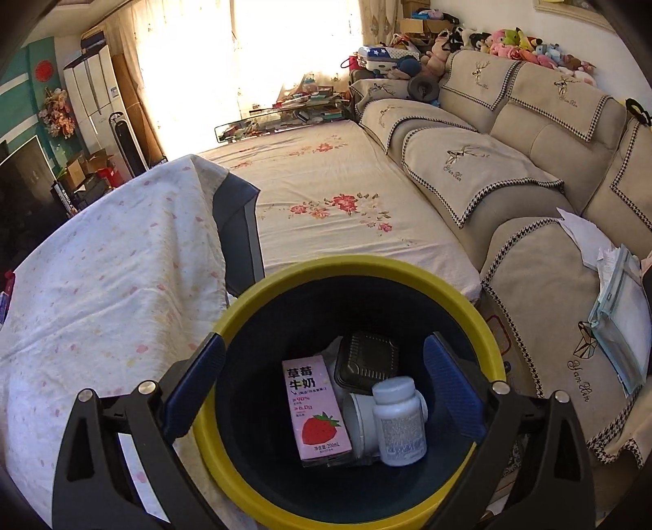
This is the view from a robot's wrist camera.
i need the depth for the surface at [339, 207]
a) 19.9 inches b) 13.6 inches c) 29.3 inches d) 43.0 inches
d)

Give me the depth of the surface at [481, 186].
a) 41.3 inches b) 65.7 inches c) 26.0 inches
c)

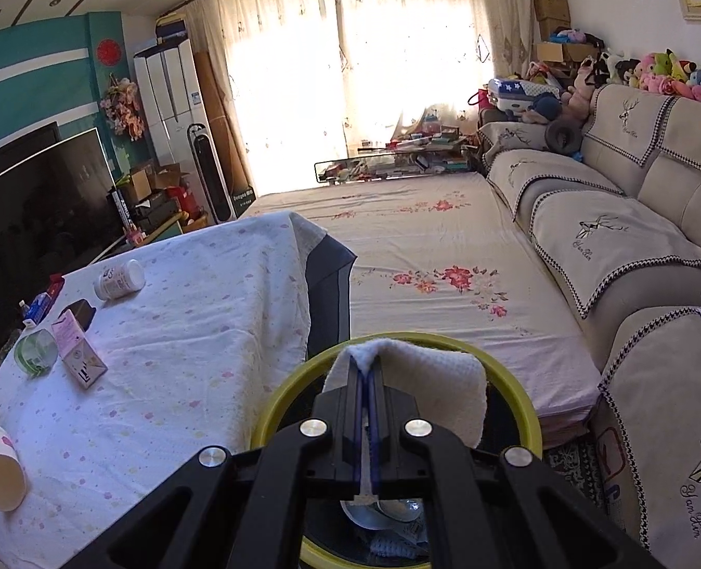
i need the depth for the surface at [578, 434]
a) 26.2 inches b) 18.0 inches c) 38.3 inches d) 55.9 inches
a)

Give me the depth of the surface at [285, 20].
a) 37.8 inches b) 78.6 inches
b)

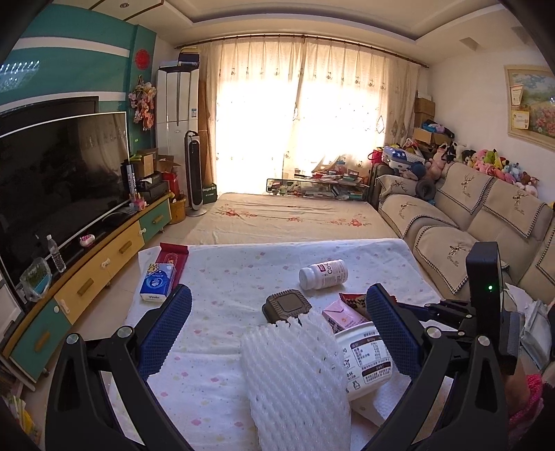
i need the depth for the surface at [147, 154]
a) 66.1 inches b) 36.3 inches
a)

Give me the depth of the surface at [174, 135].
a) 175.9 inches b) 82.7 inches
b)

